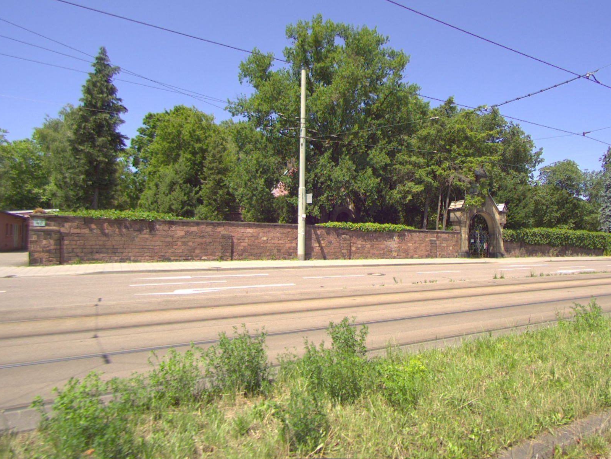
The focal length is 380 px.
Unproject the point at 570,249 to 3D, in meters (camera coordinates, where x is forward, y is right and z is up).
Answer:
(34.58, 25.44, -1.81)

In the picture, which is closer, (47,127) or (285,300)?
(285,300)

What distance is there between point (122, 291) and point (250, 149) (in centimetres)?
2237

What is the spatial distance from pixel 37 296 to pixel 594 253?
42.0 meters

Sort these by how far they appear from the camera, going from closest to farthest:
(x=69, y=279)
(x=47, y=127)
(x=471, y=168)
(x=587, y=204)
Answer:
(x=69, y=279) < (x=471, y=168) < (x=47, y=127) < (x=587, y=204)

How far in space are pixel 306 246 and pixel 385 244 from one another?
5.79 metres

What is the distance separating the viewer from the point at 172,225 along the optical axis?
18705 millimetres

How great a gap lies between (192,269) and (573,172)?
169ft

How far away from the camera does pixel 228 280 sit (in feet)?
41.9

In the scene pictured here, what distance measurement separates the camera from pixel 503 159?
34.3 meters

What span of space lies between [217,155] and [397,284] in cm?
3576

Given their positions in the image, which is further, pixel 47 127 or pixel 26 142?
pixel 26 142

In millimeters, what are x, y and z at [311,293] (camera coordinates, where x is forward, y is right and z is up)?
(10030, 164, -1654)

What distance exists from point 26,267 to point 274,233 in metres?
10.9

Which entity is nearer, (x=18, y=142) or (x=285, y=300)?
(x=285, y=300)

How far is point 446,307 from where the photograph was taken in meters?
8.24

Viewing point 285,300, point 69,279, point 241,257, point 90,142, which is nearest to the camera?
point 285,300

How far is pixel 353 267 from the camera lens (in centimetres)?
1738

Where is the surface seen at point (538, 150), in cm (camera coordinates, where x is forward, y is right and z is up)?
(3388, 2173, 704)

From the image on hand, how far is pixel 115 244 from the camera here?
696 inches

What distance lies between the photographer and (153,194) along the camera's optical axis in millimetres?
32425

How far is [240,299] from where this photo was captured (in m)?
9.04

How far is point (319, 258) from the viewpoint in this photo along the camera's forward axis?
20.3m
